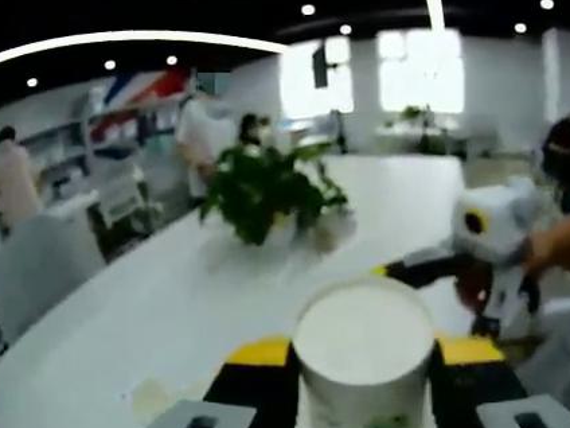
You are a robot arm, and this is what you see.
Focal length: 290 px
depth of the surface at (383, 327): 9cm.
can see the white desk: True.
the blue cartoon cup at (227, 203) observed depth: Not visible.
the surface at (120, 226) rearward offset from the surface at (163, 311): 215cm.
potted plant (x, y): (262, 190)
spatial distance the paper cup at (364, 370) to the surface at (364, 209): 99cm.
